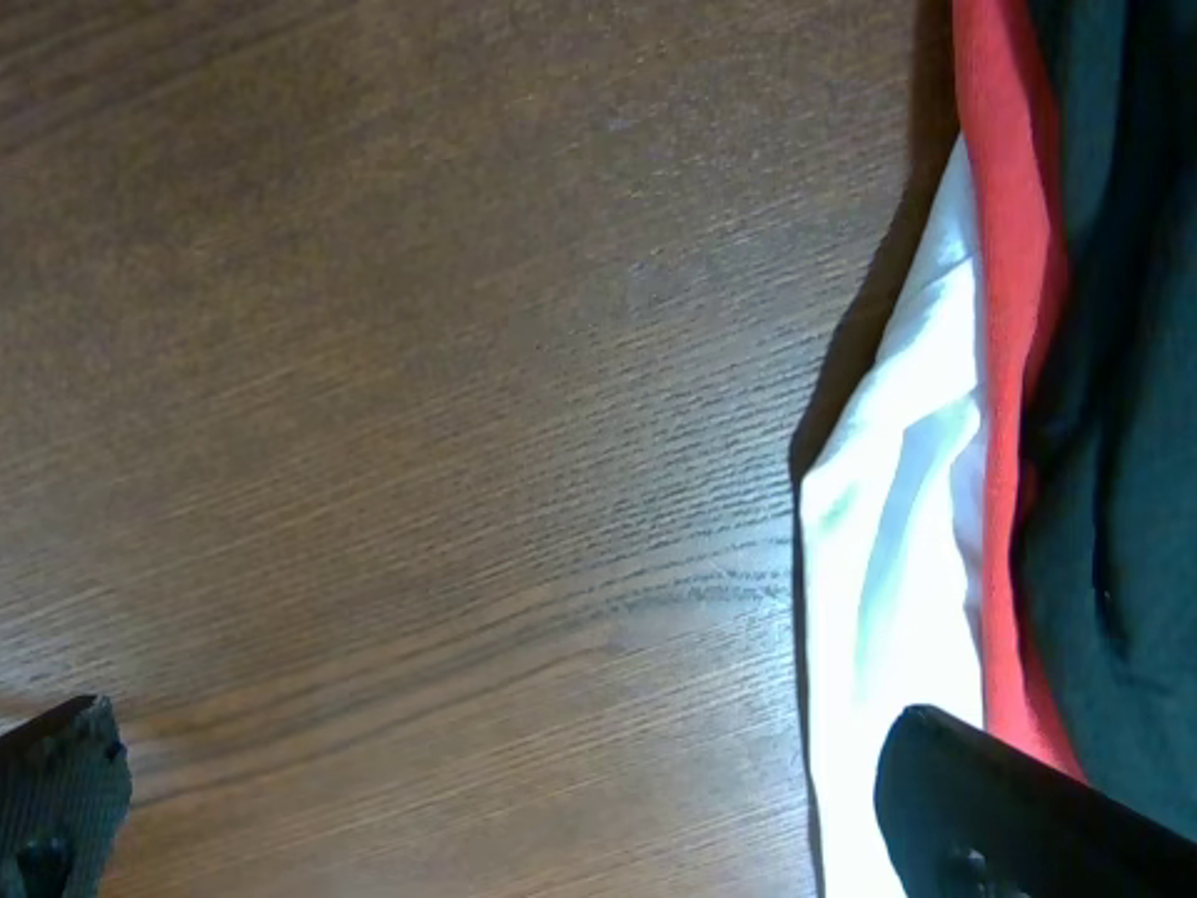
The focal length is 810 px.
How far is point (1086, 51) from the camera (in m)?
0.166
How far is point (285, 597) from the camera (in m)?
0.220
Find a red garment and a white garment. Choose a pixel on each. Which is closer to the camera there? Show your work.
Red garment: pixel (1003, 91), depth ≈ 17.3 cm
White garment: pixel (894, 485), depth ≈ 21.2 cm
Comparison: 17.3 < 21.2
Closer: red garment
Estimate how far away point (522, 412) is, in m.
0.207
